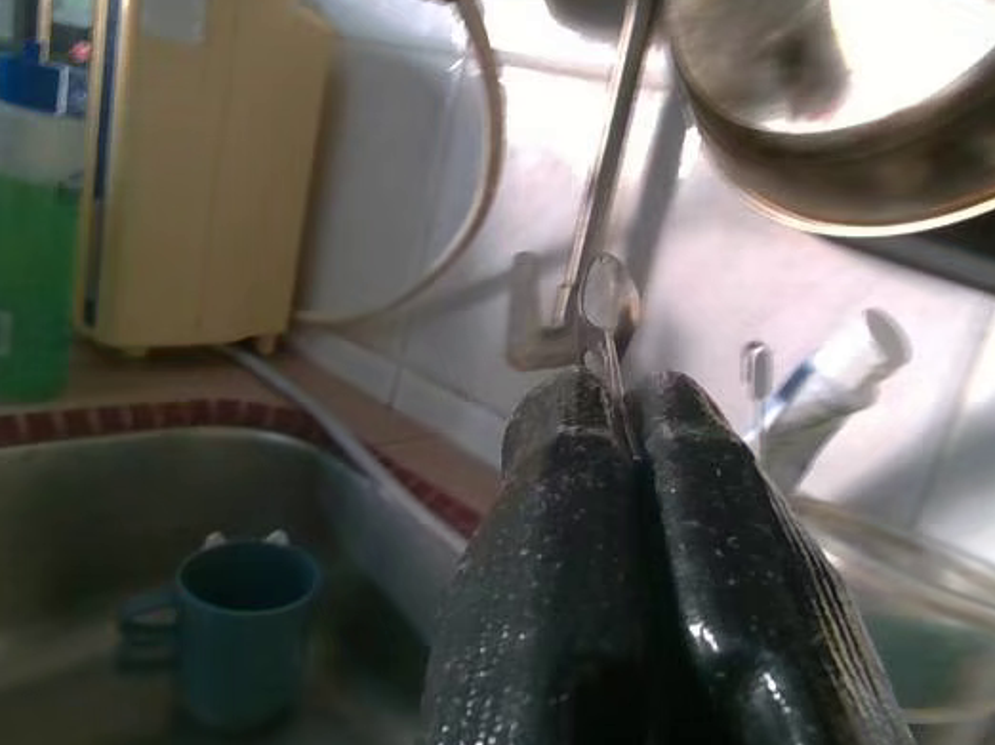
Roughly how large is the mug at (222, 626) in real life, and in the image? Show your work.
Physical size ≈ 11.2 cm
Edges: (122, 608), (306, 641)
Size in pixels = √((306 - 122)² + (641 - 608)²) = 187 px
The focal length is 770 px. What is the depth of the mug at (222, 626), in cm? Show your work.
Distance from the camera = focal length · physical size / size in pixels = 770 · 11.2 / 187 = 46.1 cm
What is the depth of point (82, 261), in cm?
50.9
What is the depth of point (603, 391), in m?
0.086
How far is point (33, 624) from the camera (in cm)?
47.1
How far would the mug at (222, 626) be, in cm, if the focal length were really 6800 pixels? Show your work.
Distance from the camera = focal length · physical size / size in pixels = 6800 · 11.2 / 187 = 407.3 cm
